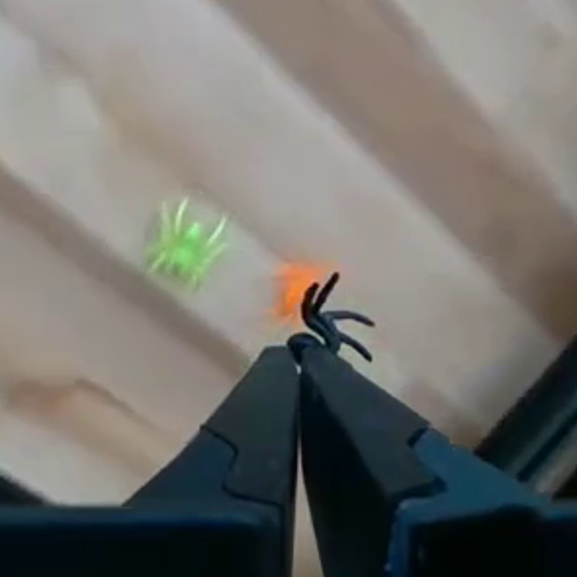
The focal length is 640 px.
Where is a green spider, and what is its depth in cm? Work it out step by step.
Pixel: (184, 253)
Opposite edges: (161, 231), (217, 255)
Size in pixels = sqrt((217 - 161)^2 + (255 - 231)^2) = 61 px
Real size ≈ 2.3 cm
Depth = focal length * real size / size in pixels = 640 * 2.3 / 61 = 24.1 cm
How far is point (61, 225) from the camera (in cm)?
22.8
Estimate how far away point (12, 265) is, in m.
0.228
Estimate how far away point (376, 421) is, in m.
0.076
